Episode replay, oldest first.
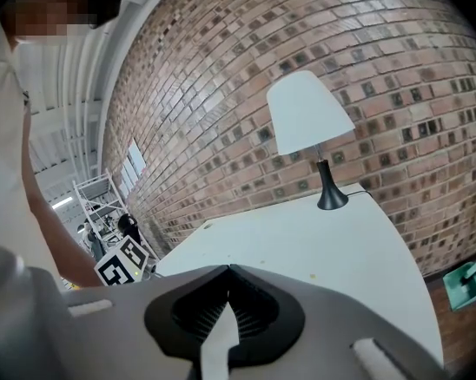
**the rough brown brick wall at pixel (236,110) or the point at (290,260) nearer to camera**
the point at (290,260)

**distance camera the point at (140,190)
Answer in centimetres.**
roughly 121.6 centimetres

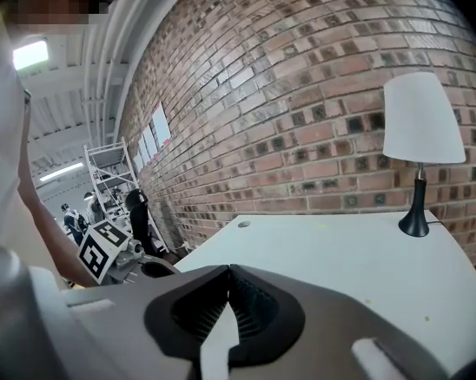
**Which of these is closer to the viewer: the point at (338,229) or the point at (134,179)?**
the point at (338,229)

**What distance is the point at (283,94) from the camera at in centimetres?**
roughly 39.8 centimetres

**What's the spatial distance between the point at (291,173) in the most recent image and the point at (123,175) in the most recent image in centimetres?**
roughly 225.9 centimetres

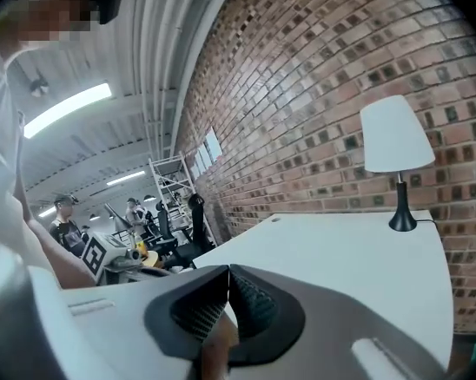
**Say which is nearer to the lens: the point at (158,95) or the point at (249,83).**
the point at (249,83)

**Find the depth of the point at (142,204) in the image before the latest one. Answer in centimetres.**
roughly 101.2 centimetres

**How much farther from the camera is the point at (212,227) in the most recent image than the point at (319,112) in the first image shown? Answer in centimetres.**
211.7 centimetres

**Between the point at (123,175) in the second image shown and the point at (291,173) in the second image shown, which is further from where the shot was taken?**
the point at (123,175) in the second image shown

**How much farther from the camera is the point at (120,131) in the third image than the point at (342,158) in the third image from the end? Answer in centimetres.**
177.9 centimetres

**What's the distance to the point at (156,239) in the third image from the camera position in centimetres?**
roughly 173.9 centimetres

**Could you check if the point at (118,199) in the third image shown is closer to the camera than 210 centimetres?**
nope

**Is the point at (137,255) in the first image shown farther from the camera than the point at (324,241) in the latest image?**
nope

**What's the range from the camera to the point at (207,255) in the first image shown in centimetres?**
roughly 40.9 centimetres

